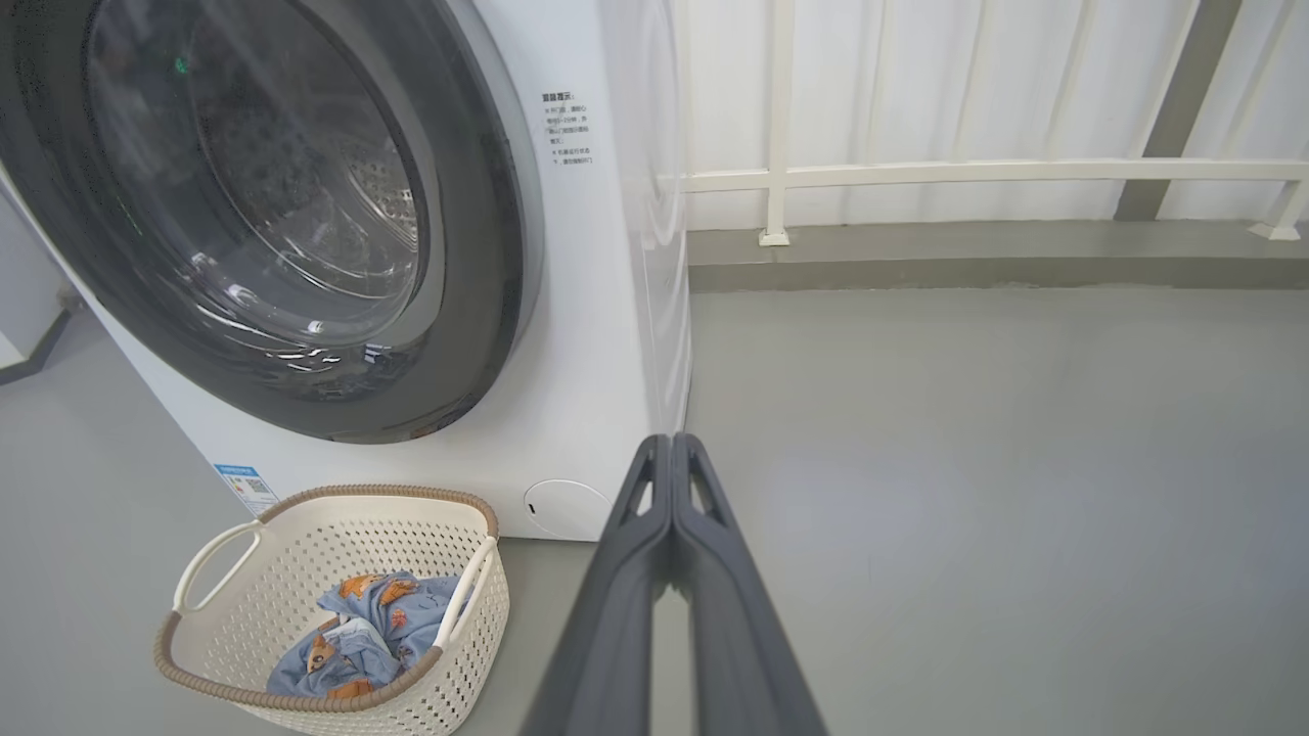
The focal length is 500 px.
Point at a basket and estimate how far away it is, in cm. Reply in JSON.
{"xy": [343, 533], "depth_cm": 56.4}
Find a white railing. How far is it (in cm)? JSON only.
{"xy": [779, 177], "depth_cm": 108.3}
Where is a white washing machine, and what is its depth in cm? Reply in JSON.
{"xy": [343, 187], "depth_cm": 42.7}
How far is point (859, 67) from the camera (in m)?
1.013
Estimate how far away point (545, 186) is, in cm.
35.5
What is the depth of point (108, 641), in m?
0.546
